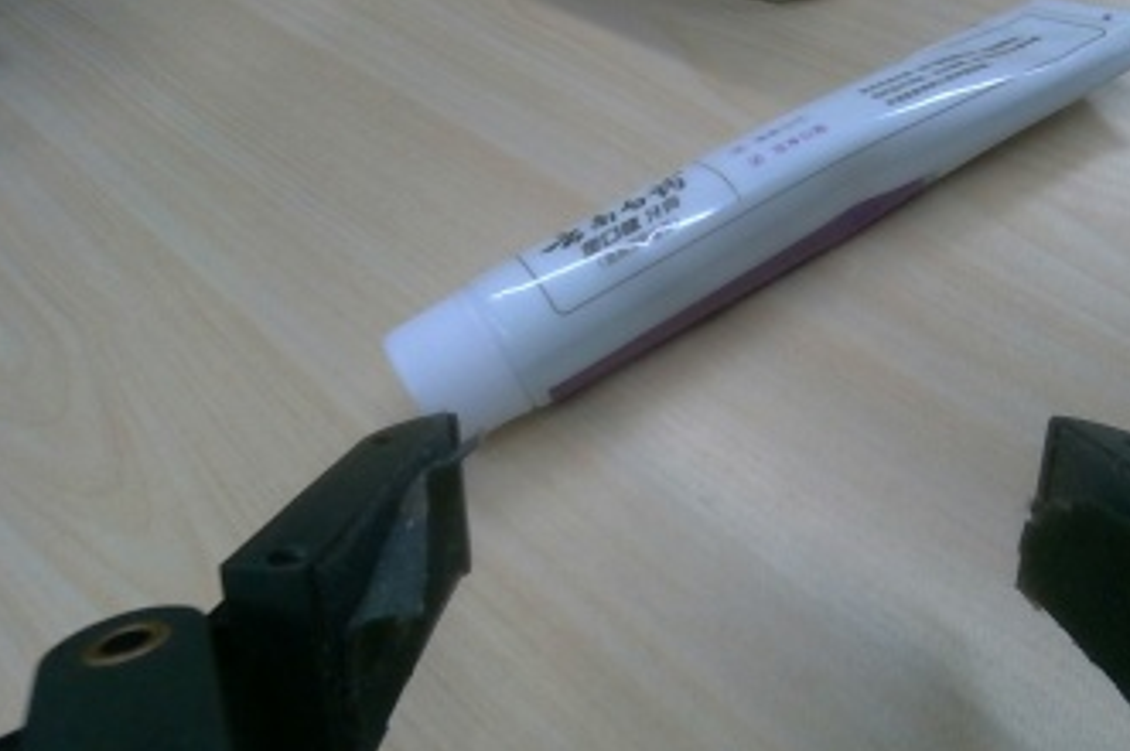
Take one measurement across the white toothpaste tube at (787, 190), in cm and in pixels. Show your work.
True size ≈ 3.0 cm
Edge pixels: (755, 134), (821, 249)
Size in pixels = √((821 - 755)² + (249 - 134)²) = 133 px
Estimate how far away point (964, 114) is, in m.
0.164
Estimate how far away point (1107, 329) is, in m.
0.159
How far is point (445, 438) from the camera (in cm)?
9.3
